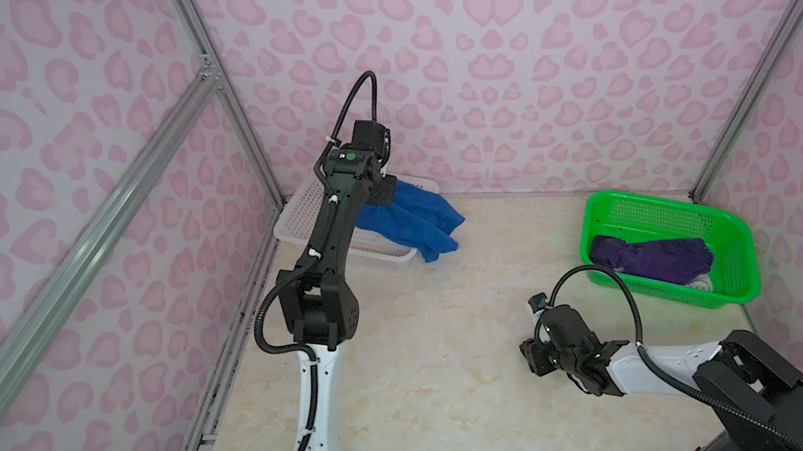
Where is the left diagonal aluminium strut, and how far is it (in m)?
(197, 90), 0.881 m
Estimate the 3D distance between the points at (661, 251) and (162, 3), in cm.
118.1
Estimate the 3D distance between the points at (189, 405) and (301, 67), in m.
0.749
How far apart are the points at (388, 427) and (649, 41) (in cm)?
95.8
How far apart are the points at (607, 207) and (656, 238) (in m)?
0.160
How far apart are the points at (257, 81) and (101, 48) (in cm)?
32.9
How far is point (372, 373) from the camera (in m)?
0.920
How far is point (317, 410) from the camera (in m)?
0.647
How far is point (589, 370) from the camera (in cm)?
68.8
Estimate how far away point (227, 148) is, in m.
1.029
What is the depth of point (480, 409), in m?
0.864
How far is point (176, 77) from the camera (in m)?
0.858
